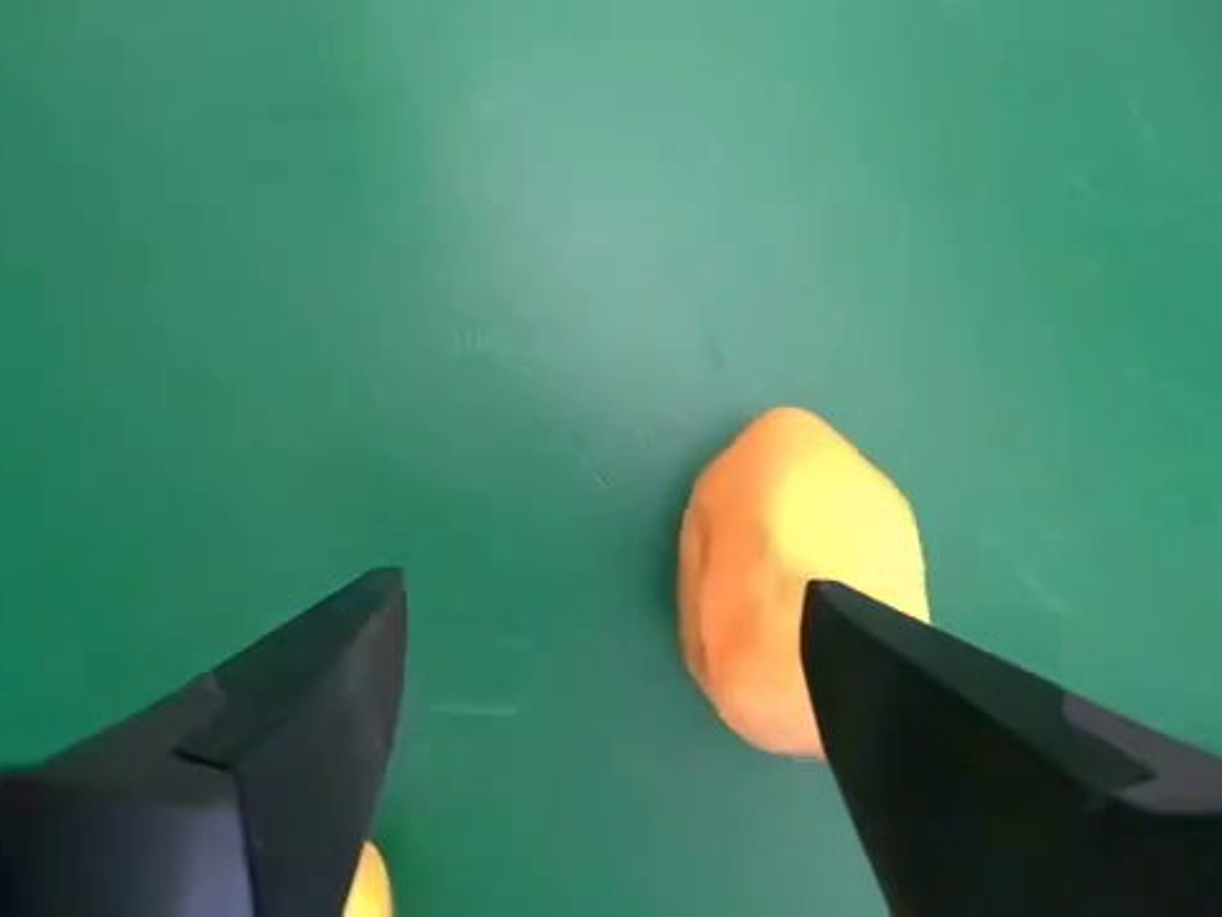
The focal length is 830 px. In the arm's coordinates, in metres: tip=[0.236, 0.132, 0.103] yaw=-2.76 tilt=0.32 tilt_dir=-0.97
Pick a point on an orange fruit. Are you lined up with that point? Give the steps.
Orange fruit: pixel (800, 518)
Going straight down, the gripper lands at: (606, 514)
Gap right in the image ≈ 0.038 m
Gap up in the image ≈ 0.005 m
Image right, in the arm's axes = (cos(yaw), sin(yaw)) = (cos(-2.76), sin(-2.76)) = (-0.928, -0.372)
Image up, in the arm's axes = (-sin(yaw), cos(yaw)) = (0.372, -0.928)
Move = gap right * image right + gap up * image up = 0.038 * (-0.928, -0.372) + 0.005 * (0.372, -0.928) = (-0.033, -0.019) m
New position = tip + move = (0.236, 0.132) + (-0.033, -0.019) = (0.203, 0.113) m
Distance to move = sqrt((-0.033)^2 + (-0.019)^2) = 0.038 m
Lined up (within 0.02 m)? 0.038 >= 0.02, so no
